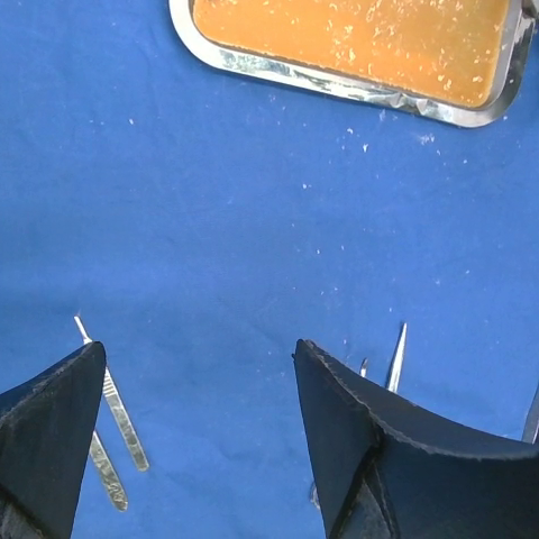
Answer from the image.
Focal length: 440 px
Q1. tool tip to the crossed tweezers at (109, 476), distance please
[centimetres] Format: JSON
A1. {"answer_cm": 21.5}

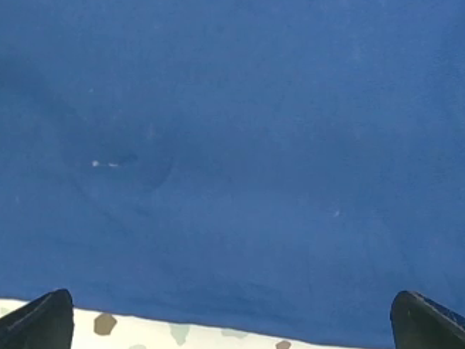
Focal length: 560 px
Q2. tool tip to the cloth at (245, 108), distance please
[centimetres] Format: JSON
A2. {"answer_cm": 14.4}

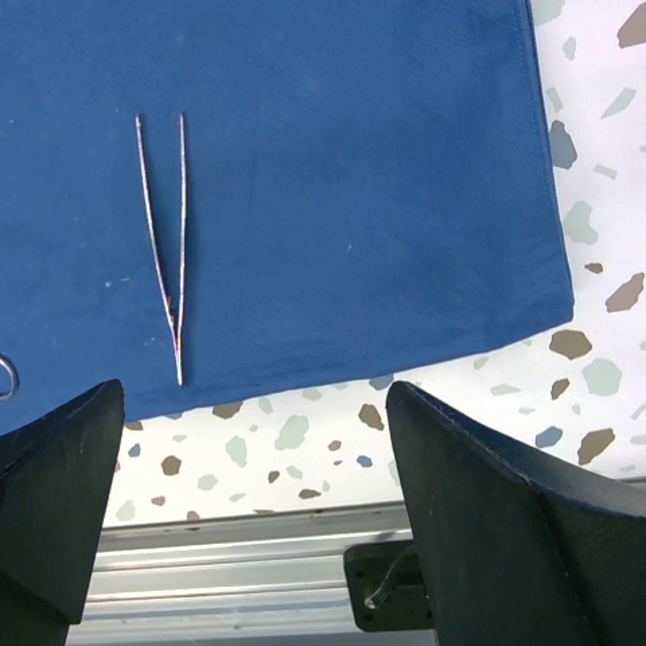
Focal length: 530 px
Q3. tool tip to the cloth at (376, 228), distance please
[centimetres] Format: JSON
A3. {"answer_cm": 12.9}

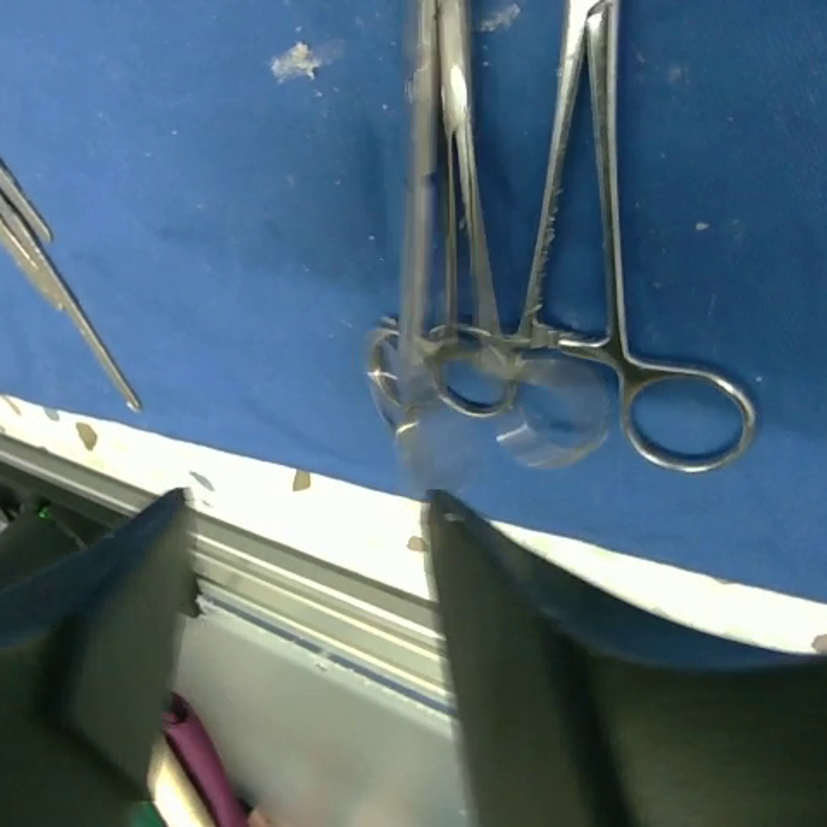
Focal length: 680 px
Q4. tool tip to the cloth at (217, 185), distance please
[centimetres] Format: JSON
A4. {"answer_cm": 9.1}

